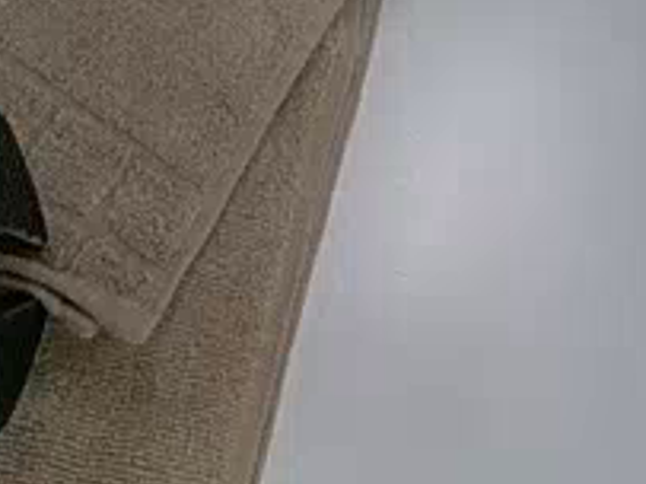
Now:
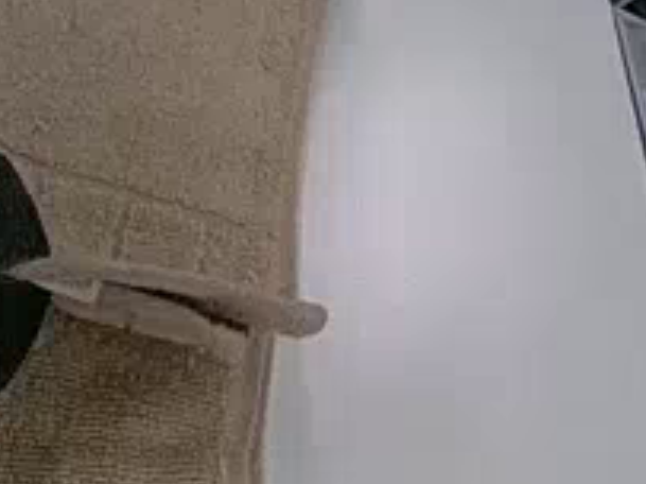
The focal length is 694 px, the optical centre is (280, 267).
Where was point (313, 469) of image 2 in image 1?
out of view
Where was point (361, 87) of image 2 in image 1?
[409, 148]
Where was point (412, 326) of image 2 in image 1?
[413, 424]
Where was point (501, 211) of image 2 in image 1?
[534, 302]
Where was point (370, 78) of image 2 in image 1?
[422, 138]
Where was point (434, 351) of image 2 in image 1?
[431, 454]
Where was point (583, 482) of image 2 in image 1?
out of view
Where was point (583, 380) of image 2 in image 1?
out of view
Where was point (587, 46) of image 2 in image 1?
out of view
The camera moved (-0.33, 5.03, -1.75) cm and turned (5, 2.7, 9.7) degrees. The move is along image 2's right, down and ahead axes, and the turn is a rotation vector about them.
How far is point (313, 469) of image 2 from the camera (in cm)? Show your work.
In image 1: out of view, so can't triangulate
Depth: about 23.4 cm
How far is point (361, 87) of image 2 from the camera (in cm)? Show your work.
In image 1: (409, 148)
Lens distortion: small
Without the rotation = (409, 148) rotated by (-5, -2.7, -9.7) degrees = (358, 193)
Parallax in y = 193 - 87 = 106 px
Pixels from centre = 193 - 267 = -74 px
Depth = (focal length * move down - pixels from centre * move ahead) / parallax = (694 * 5.03 - (-74) * (-1.75)) / 106 = (3490.82 - 129.5) / 106 = 3361.32 / 106 = 31.7 cm
